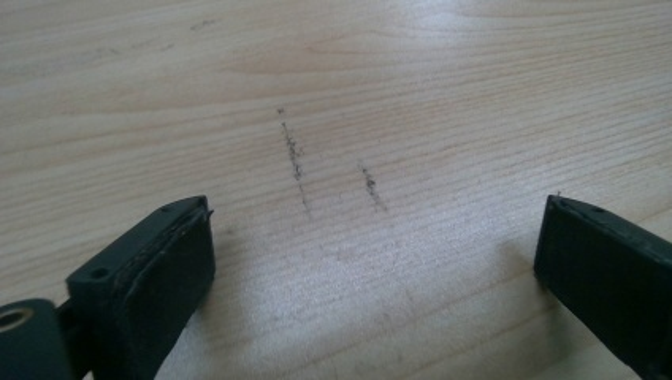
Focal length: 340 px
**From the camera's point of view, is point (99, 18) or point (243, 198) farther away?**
point (99, 18)

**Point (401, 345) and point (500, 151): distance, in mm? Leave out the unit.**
69

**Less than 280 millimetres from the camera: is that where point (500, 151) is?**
Yep.

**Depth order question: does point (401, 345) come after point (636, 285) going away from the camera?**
Yep.

